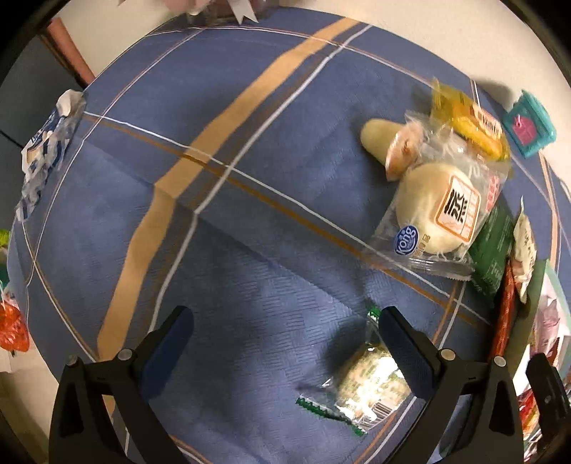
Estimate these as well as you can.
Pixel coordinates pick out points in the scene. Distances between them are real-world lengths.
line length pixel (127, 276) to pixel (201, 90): 156 mm.
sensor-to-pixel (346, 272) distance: 112 mm.
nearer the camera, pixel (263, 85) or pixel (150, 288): Pixel (150, 288).
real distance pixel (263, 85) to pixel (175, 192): 108 mm.
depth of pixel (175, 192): 123 mm.
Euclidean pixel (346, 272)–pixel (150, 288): 114 mm.
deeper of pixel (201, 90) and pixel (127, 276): Pixel (201, 90).
